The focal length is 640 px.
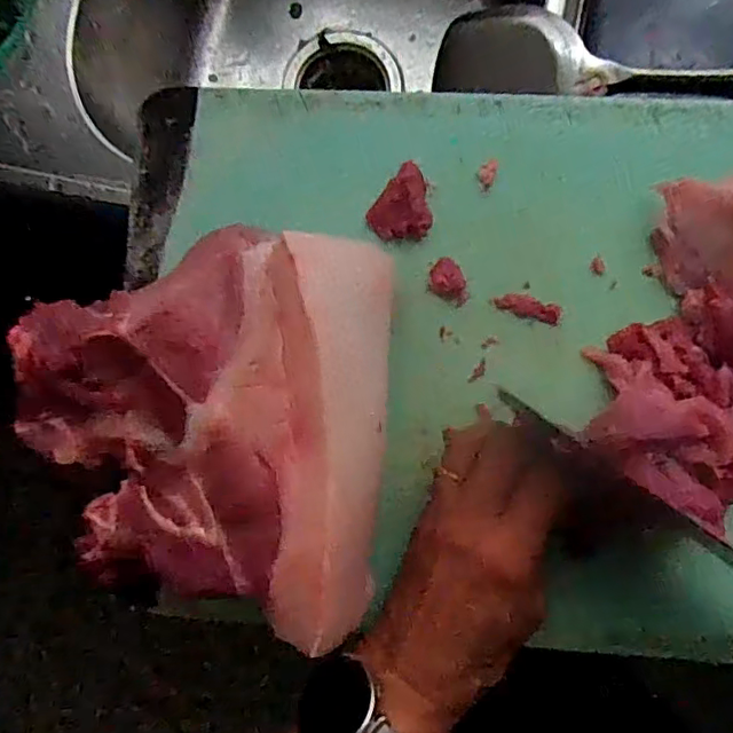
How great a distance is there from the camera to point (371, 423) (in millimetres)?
285

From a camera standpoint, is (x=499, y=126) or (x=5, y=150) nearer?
(x=499, y=126)

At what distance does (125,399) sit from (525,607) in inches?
7.93

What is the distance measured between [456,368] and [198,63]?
1.343 feet

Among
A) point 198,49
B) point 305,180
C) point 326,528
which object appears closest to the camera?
point 326,528

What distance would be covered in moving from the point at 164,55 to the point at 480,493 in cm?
46.6

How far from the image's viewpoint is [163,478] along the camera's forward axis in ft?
0.955

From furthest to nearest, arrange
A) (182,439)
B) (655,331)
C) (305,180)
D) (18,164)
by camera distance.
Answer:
(18,164), (305,180), (655,331), (182,439)

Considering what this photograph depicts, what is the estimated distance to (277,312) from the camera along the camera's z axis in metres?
0.276

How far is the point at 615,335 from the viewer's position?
34.6 centimetres

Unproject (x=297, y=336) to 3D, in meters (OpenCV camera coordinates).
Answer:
(-0.029, -0.013, 0.269)

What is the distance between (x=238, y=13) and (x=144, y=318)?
438 millimetres

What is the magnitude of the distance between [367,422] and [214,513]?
0.253 ft

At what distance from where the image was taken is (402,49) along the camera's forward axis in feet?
1.929

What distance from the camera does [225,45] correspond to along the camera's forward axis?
23.20 inches

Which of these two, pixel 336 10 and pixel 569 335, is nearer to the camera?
pixel 569 335

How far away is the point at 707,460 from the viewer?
1.073 ft

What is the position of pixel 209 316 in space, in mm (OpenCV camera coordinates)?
(-69, -22, 281)

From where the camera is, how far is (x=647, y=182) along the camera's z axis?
348 mm

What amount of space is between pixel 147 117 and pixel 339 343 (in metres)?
0.198

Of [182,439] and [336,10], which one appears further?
[336,10]

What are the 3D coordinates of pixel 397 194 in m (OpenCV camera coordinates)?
(0.017, -0.094, 0.351)

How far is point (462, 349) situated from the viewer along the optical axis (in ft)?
1.183
